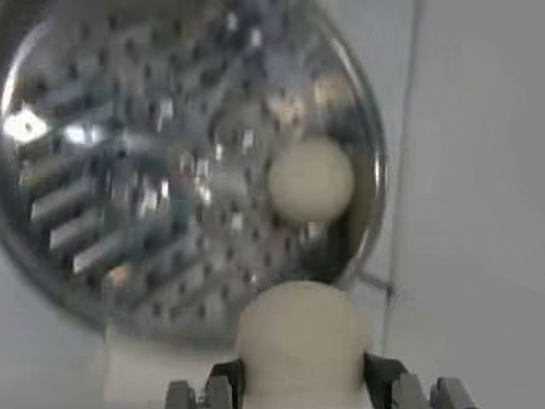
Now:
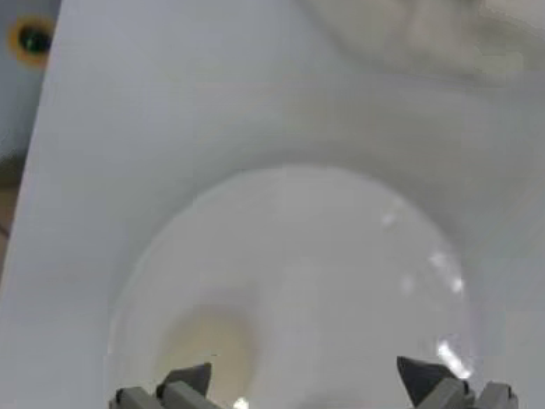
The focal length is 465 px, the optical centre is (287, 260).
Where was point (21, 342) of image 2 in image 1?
out of view
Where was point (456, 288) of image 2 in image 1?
out of view
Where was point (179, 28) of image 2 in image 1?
out of view
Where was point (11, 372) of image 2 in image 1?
out of view
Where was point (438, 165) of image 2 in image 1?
out of view
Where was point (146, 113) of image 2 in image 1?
out of view
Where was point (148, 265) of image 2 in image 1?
out of view
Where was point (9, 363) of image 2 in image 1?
out of view
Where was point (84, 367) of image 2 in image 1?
out of view
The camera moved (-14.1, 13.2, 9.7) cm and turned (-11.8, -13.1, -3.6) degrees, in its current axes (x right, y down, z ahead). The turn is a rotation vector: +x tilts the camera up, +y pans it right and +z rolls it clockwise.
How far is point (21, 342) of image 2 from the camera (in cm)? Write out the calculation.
Same point in image 1: out of view, so can't triangulate
Depth ≈ 35.1 cm
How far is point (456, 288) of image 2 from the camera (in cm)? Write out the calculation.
Same point in image 1: out of view, so can't triangulate
Depth ≈ 41.5 cm
